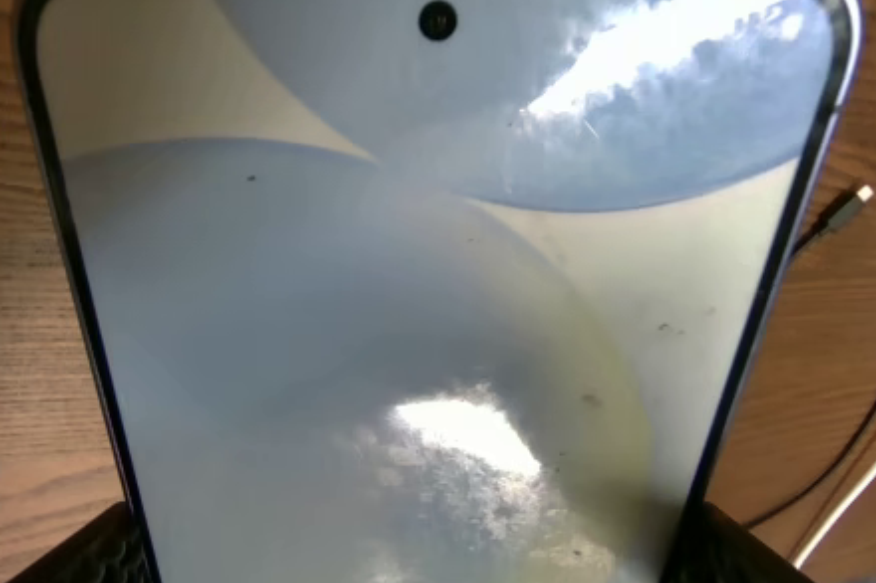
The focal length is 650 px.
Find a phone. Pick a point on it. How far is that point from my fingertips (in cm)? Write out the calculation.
Where the fingertips would meet: at (379, 541), depth: about 9.5 cm
Phone: at (431, 174), depth: about 6.4 cm
Ahead = object depth - fingertip depth = 6.4 - 9.5 = -3.1 cm
Right of the fingertips: about 0.5 cm
Down from the fingertips: about -4.7 cm
Straight-line distance = sqrt(ahead^2 + right^2 + down^2) = sqrt((-3.1)^2 + 0.5^2 + (-4.7)^2) = 5.7 cm
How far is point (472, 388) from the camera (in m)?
0.076
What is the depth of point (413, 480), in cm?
8.2
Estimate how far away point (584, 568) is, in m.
0.090
